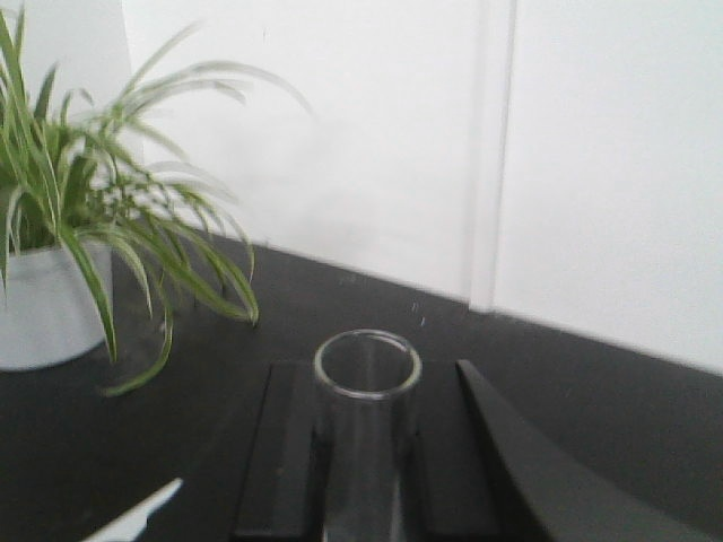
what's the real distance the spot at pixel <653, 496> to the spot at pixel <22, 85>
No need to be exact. Best guess: 0.69 m.
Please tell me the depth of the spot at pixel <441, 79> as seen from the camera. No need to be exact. Looks like 0.68 m.
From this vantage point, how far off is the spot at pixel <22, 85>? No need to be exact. It's 0.58 m away.
